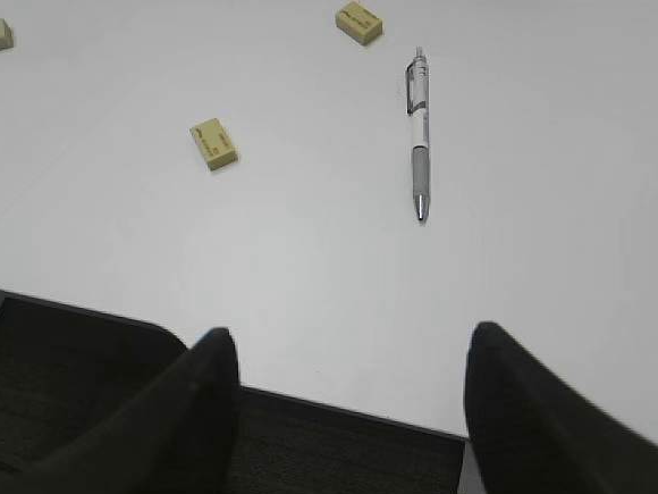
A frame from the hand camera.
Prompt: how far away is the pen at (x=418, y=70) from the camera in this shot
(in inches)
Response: 16 in.

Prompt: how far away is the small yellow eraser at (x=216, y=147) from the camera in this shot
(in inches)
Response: 15 in.

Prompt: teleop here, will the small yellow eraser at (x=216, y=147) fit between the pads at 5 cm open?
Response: Yes.

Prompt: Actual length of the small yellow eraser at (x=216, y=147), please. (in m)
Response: 0.03 m.

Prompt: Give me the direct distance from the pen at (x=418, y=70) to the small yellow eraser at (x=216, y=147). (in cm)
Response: 16 cm.

